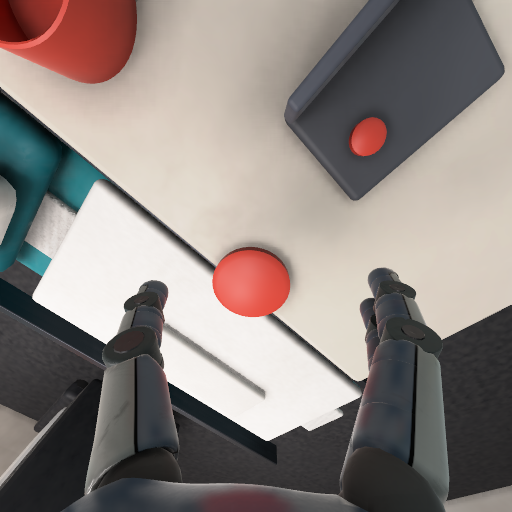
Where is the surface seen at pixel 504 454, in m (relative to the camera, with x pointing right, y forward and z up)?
(2.112, 1.707, -1.687)

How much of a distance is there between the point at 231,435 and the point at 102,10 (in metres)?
1.304

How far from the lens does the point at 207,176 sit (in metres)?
0.195

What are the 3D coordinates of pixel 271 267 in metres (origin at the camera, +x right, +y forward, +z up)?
(0.017, 0.214, -0.012)

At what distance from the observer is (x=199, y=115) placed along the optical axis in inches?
6.90

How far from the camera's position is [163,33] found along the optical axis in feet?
0.509

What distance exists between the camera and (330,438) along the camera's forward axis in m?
1.772

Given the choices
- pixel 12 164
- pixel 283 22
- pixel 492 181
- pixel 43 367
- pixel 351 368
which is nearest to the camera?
pixel 283 22

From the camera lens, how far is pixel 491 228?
0.198m

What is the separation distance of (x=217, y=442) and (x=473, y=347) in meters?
2.214

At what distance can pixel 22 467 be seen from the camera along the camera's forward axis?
0.998 metres

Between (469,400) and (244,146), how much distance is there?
232.9 centimetres

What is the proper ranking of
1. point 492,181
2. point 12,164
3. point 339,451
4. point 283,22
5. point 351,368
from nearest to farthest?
point 283,22, point 492,181, point 351,368, point 12,164, point 339,451

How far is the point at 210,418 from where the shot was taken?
937mm

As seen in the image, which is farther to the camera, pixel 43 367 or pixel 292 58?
pixel 43 367

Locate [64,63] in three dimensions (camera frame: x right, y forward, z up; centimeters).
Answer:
(-13.3, 13.9, 13.3)

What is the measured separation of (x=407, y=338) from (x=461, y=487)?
11.655 ft

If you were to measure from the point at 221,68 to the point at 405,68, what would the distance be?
5.43 inches

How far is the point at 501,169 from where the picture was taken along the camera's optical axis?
0.178m

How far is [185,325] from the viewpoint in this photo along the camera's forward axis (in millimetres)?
695

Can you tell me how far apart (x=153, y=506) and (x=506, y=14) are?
0.990 ft

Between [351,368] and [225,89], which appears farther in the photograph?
[351,368]

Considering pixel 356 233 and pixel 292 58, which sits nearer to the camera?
pixel 292 58
